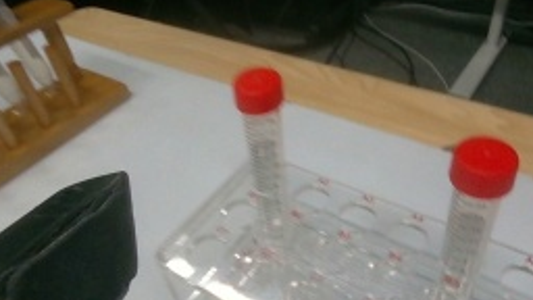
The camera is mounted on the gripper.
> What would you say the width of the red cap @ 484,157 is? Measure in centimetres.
1.9 cm wide.
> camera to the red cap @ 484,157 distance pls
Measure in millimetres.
It's roughly 145 mm from the lens.
